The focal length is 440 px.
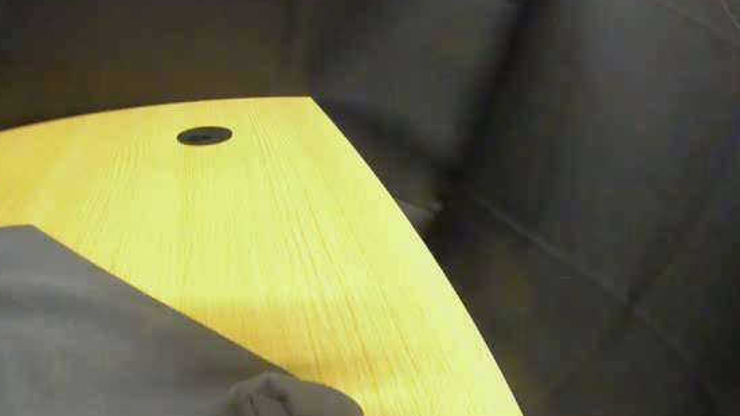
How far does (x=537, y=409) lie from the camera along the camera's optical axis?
1.431 ft

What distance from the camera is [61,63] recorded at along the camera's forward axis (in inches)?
15.84

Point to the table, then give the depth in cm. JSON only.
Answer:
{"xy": [293, 256], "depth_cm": 25.8}

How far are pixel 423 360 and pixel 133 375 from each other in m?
0.139

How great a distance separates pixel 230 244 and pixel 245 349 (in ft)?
0.328

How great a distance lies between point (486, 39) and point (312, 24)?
0.705 feet

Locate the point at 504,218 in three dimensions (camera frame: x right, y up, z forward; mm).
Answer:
(160, -6, 496)

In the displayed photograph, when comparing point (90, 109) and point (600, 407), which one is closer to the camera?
point (600, 407)

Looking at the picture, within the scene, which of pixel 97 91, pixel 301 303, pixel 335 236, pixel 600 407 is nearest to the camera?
pixel 301 303

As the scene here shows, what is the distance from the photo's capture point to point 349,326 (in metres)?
0.213

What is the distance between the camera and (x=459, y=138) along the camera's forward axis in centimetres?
57.0

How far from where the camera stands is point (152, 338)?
169 mm

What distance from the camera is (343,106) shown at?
573 mm

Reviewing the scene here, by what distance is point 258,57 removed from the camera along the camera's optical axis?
51.1 centimetres

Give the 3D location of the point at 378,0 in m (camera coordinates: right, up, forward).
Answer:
(0.032, 0.296, 0.487)

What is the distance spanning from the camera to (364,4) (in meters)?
0.490

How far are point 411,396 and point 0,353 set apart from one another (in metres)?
0.203

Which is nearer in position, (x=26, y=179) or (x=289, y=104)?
(x=26, y=179)
